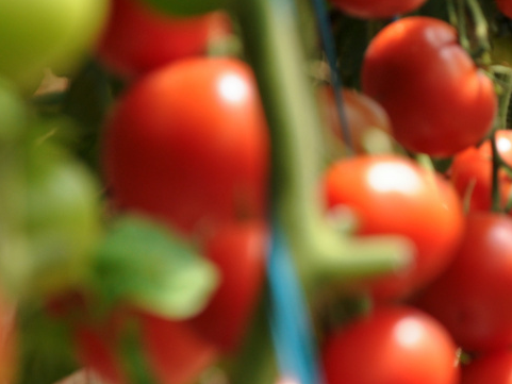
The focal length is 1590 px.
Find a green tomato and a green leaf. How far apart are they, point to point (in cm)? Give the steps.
Green tomato: pixel (7, 0), depth ≈ 49.6 cm
Green leaf: pixel (151, 269), depth ≈ 52.8 cm
Difference across the image ≈ 9.5 cm
Depth difference = 52.8 − 49.6 = 3.2 cm
Straight-line distance = √(difference across the image² + depth difference²) = √(9.5² + 3.2²) = 10.0 cm
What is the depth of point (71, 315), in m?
0.578
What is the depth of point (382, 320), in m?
0.603
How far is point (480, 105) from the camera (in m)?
0.746
